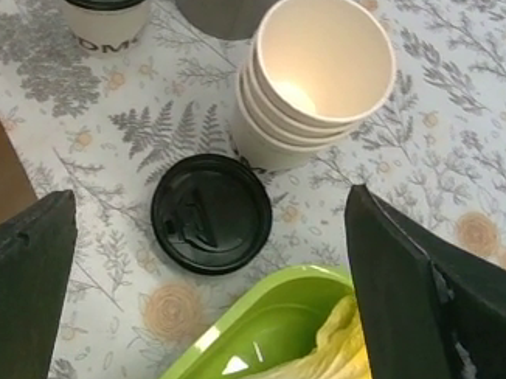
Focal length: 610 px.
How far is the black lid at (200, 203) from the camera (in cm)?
45.5
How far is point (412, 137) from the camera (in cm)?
54.0
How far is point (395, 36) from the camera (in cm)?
57.6
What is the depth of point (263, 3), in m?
0.500
